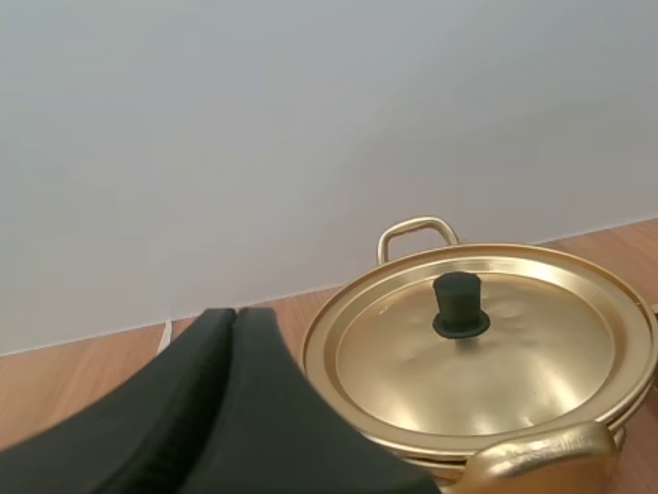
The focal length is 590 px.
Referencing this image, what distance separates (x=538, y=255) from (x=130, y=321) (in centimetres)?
35.4

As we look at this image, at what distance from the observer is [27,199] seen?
470mm

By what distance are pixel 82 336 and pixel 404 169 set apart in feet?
1.06

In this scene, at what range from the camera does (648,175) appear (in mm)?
494

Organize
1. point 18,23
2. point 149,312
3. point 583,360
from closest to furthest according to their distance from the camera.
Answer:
1. point 583,360
2. point 18,23
3. point 149,312

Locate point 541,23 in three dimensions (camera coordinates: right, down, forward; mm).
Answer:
(161, -170, 438)

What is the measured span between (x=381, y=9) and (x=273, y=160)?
0.468 feet

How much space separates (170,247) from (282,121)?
145 mm

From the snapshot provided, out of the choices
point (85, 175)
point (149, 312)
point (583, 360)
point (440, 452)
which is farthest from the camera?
point (149, 312)

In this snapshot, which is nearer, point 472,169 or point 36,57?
point 36,57

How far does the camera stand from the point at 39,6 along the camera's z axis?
408 mm

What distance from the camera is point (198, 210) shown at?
48.4 cm

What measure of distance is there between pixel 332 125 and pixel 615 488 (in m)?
0.30

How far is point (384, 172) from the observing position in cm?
48.1

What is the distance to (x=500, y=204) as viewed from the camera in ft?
1.64

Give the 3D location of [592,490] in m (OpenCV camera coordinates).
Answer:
(0.116, 0.107, 0.268)

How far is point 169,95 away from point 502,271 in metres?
0.28

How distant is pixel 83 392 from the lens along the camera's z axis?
1.504 feet

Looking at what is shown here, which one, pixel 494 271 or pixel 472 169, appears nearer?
pixel 494 271

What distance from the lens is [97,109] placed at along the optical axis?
0.44m

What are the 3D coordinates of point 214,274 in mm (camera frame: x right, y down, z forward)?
(-100, 24, 509)

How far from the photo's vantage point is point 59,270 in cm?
49.9
